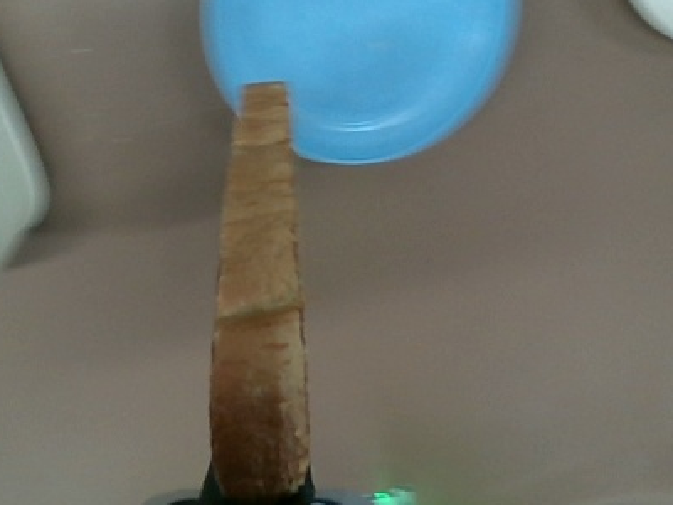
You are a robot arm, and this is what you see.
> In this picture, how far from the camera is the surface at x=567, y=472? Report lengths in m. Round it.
0.72 meters
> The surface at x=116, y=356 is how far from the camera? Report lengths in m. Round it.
0.57 meters
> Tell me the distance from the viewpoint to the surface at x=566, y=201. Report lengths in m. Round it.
0.54 meters
